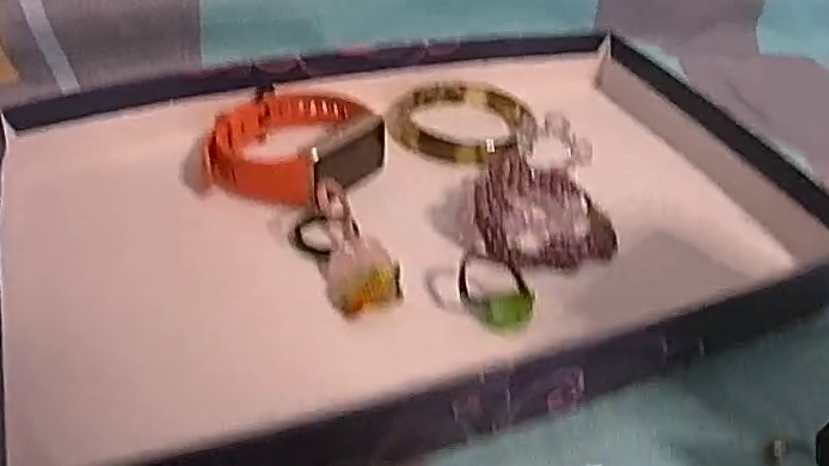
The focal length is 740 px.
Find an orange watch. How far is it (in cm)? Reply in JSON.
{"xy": [348, 154], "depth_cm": 26.0}
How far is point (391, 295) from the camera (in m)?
0.23
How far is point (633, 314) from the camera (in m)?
0.24
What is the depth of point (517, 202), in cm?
26.2
